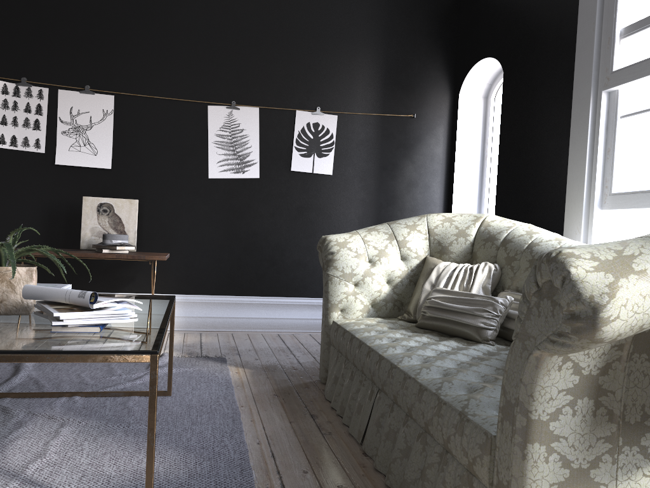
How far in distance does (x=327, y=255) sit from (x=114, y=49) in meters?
2.90

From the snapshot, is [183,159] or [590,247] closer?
[590,247]

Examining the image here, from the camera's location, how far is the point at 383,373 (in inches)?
96.3

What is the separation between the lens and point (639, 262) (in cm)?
120

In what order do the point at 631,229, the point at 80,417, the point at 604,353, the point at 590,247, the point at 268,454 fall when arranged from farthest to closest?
the point at 631,229, the point at 80,417, the point at 268,454, the point at 604,353, the point at 590,247

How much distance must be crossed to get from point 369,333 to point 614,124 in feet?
6.45

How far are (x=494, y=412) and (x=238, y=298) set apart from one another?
3779mm

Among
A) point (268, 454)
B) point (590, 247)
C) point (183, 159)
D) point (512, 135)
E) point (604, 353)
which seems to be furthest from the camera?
point (183, 159)

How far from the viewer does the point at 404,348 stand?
2588 millimetres

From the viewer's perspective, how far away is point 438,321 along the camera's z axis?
9.74 feet

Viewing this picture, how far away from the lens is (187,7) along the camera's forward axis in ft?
16.6

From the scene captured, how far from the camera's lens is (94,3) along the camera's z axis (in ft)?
16.0

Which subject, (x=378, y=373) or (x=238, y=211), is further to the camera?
(x=238, y=211)

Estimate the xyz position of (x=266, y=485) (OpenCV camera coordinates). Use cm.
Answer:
(-22, 86, 210)

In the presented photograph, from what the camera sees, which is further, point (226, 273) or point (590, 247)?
point (226, 273)

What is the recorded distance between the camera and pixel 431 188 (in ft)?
18.5

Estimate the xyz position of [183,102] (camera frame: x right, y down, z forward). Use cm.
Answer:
(-128, -138, 508)

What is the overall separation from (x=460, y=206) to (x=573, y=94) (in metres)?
2.08

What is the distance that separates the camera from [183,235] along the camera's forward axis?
5.13 meters

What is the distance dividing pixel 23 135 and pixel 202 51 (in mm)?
1700

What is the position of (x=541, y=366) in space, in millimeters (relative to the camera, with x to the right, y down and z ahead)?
(516, 264, 1340)

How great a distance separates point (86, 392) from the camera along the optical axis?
119 inches

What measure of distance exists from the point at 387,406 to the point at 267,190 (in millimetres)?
3256
